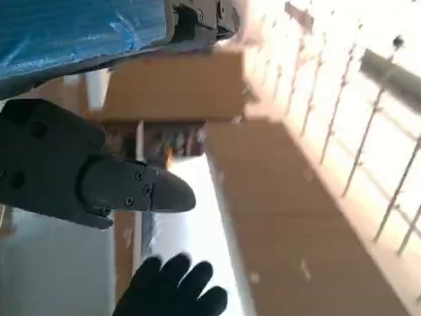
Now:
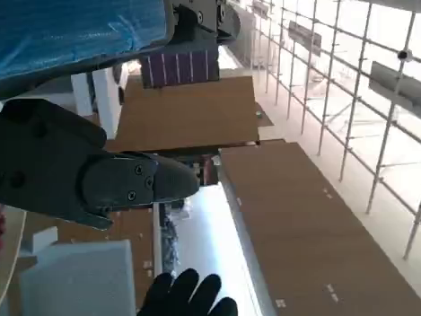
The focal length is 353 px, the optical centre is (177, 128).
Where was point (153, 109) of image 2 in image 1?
[140, 78]
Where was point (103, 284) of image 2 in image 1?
[84, 256]
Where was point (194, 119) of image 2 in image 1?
[181, 92]
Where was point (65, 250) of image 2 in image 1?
[45, 221]
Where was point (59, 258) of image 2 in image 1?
[39, 228]
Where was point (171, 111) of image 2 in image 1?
[158, 82]
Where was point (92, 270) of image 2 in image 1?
[73, 242]
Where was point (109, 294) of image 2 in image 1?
[90, 266]
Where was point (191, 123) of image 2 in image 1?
[178, 95]
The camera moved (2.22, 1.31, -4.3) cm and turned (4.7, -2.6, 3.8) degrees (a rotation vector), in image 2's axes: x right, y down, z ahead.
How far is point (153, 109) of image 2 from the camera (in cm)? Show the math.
Same point in image 1: (140, 78)
Lens distortion: small
Without the rotation = (140, 78) rotated by (-4.7, 2.6, -3.8) degrees = (154, 109)
Parallax in x = 154 − 153 = 1 px, too small to triangulate
Depth ≈ 494.9 cm
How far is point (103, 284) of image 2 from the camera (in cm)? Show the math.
Same point in image 1: (84, 256)
Lens distortion: small
Without the rotation = (84, 256) rotated by (-4.7, 2.6, -3.8) degrees = (108, 294)
Parallax in y = 294 − 284 = 10 px
Pixels from centre = 294 − 128 = 166 px
Depth = (focal length × move down − pixels from centre × move ahead) ÷ parallax = (353 × 1.31 − 166 × (-4.3)) ÷ 10 = (462.43 − (-713.8)) ÷ 10 = 1176.23 ÷ 10 = 117.6 cm
